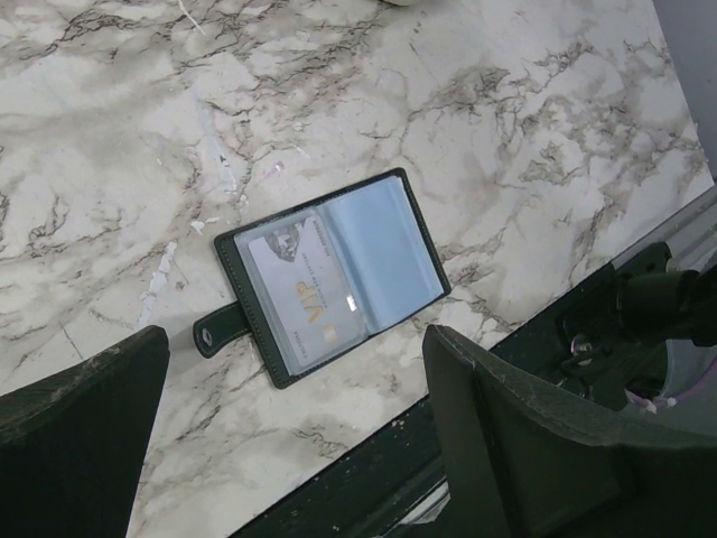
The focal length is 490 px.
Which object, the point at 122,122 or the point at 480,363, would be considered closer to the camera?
the point at 480,363

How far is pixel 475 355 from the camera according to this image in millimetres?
116

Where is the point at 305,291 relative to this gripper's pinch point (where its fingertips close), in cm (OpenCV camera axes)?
(-1.6, -0.6, 16.3)

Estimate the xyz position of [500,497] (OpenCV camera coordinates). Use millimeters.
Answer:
(27, 44, 95)

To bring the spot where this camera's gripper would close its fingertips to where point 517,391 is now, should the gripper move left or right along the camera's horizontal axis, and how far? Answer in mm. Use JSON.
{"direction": "right", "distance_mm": 49}

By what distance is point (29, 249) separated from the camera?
240mm

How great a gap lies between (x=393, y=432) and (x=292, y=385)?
0.087 metres

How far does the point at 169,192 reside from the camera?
0.925ft

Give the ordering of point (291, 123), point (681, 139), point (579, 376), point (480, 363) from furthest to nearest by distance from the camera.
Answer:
point (681, 139) > point (579, 376) > point (291, 123) > point (480, 363)

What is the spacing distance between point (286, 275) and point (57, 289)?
12.9 cm

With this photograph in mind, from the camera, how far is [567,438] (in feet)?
0.231

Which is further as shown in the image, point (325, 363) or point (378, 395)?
point (378, 395)

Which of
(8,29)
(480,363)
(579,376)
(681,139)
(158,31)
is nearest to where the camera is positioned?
(480,363)

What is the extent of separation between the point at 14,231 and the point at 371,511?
0.915ft

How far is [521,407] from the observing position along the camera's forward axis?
87mm

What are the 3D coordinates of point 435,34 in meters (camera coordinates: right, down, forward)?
(0.063, -0.196, 0.411)

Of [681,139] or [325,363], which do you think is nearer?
[325,363]

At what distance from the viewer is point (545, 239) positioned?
1.492 feet

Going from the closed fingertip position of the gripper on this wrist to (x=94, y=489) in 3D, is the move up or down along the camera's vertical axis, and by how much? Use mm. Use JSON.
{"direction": "down", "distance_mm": 24}

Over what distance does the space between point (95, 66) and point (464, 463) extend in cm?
28.3

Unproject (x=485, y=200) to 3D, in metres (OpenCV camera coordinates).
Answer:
(0.107, -0.058, 0.420)

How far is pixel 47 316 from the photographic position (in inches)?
9.49

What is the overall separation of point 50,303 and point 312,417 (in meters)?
0.169

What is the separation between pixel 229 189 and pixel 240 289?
6.4cm

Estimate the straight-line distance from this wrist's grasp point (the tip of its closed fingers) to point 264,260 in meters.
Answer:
0.160

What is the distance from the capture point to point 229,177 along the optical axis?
30.2cm

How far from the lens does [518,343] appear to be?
421mm
